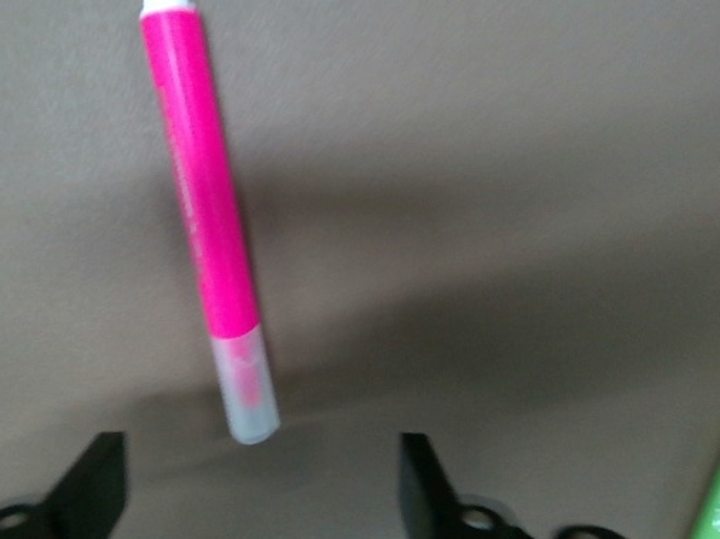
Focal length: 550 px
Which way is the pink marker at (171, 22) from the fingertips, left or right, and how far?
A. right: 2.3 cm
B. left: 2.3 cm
B
